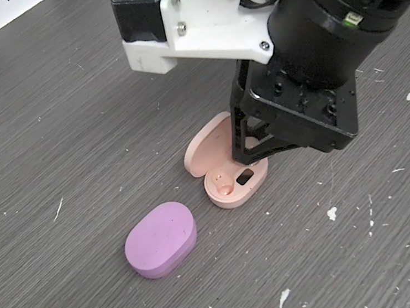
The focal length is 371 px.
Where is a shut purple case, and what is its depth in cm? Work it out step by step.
Location: (161, 240)
Endpoints: (133, 269), (190, 212)
Size in the image = √((190 - 133)² + (269 - 212)²) = 81 px
Actual size ≈ 5.9 cm
Depth = focal length · actual size / size in the image = 371 · 5.9 / 81 = 27.0 cm
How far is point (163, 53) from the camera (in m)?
0.22
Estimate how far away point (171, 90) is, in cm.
40.6
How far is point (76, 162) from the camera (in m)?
0.38
